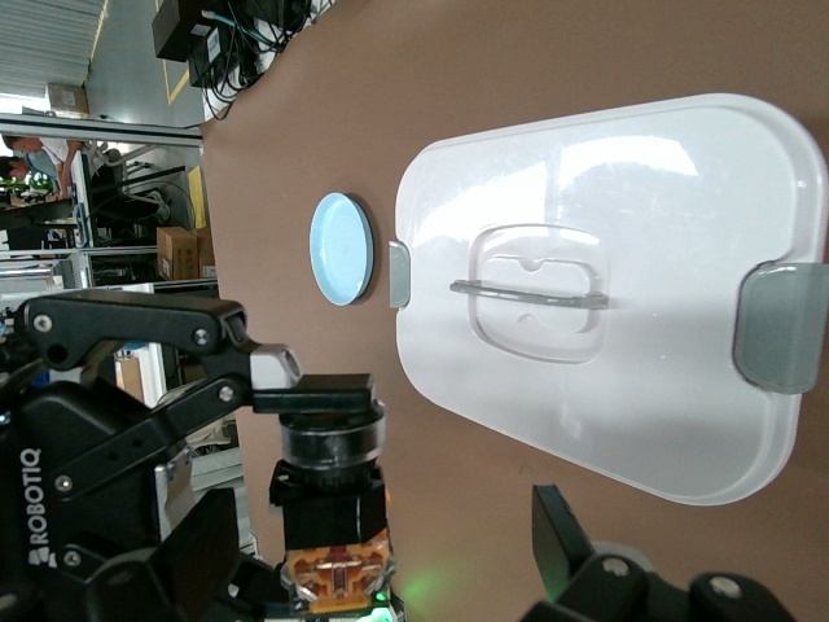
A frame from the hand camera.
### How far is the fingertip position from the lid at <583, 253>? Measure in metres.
The fingertips are 0.23 metres from the lid at <583, 253>.

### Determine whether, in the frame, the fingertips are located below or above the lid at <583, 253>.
The fingertips appear below the lid at <583, 253> in the frame.

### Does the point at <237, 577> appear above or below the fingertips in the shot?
The point at <237, 577> appears below the fingertips in the shot.

